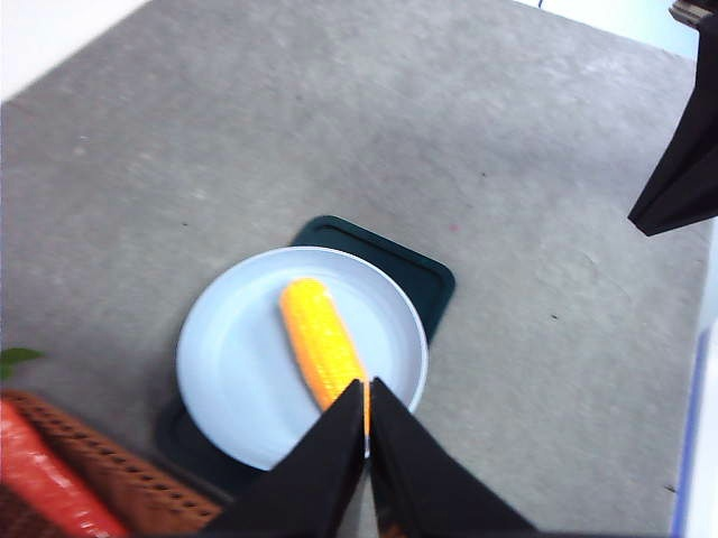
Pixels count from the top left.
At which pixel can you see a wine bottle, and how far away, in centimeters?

Not visible.

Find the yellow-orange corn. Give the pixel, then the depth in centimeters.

[320, 353], 42.3 centimeters

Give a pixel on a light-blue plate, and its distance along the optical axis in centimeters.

[230, 363], 44.2 centimeters

